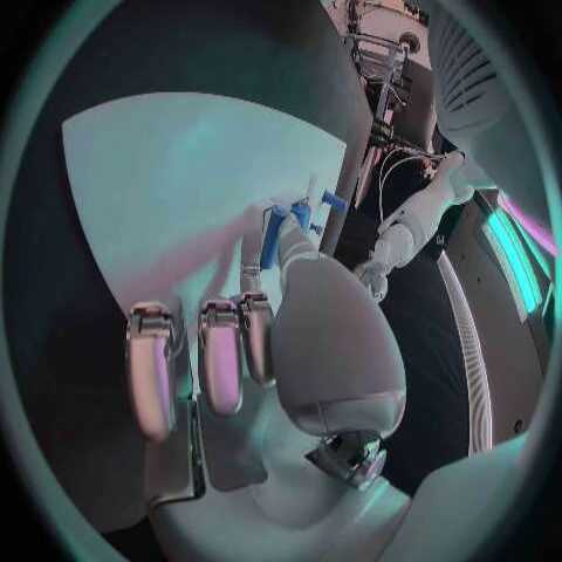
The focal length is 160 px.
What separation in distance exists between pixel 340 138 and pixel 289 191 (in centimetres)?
18.4

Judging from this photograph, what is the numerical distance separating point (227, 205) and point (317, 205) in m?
0.182

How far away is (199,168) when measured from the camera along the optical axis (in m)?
0.078

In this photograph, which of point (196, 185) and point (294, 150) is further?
point (294, 150)

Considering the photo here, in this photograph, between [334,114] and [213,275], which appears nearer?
[213,275]

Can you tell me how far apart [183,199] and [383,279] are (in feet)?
1.453

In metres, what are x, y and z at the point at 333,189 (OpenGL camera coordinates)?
(0.117, 0.151, -0.296)

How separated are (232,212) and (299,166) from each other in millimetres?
96

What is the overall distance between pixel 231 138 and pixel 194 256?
0.069 meters

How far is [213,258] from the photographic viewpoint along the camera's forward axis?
4.58 inches

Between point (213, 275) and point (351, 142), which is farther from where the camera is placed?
point (351, 142)

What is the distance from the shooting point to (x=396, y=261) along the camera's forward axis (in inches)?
12.99

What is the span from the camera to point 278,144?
0.394 feet

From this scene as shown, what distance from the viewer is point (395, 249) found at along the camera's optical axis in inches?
12.98

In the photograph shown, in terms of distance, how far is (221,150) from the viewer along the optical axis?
84 mm

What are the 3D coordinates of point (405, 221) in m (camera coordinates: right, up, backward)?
(0.350, 0.126, -0.333)

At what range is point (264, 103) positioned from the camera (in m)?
0.091

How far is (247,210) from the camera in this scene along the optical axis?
126mm

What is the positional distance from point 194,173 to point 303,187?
0.474 ft

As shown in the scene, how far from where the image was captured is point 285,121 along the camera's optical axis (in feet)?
0.374

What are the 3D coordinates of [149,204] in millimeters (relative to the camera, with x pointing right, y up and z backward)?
(-66, 31, -62)

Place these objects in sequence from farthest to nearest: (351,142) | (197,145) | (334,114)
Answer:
1. (351,142)
2. (334,114)
3. (197,145)

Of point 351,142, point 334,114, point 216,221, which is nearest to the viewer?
point 216,221
